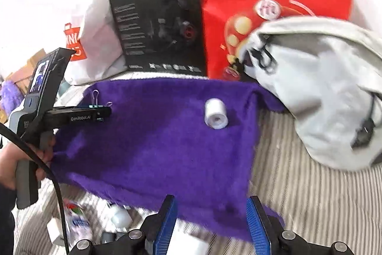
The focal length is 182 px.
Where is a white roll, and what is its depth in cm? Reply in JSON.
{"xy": [216, 113], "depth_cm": 23.7}
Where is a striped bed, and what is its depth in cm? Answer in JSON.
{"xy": [326, 218], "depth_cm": 17.5}
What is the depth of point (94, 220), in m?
0.187
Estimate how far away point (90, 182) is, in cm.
17.8
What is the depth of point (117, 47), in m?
0.333
